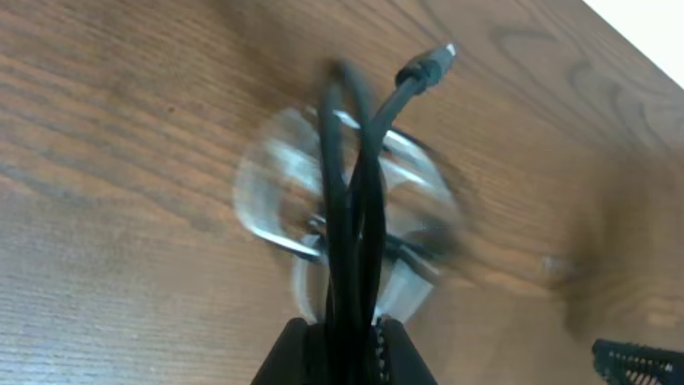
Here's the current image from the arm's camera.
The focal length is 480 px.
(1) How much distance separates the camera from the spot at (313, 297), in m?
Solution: Around 0.369 m.
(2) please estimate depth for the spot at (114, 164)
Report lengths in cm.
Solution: About 28.7 cm from the camera.
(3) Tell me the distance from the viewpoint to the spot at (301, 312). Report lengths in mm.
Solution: Approximately 364 mm.
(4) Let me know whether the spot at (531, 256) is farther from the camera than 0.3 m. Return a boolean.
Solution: True
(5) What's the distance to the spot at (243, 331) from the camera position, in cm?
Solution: 33.9 cm.
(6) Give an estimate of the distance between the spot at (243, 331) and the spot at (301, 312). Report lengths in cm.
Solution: Close to 4.7 cm.
